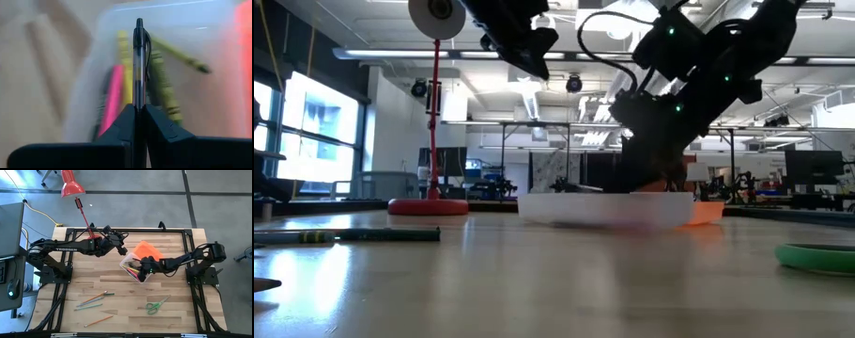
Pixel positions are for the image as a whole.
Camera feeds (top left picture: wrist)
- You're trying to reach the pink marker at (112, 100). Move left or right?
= left
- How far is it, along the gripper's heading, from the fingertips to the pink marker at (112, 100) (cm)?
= 4.5
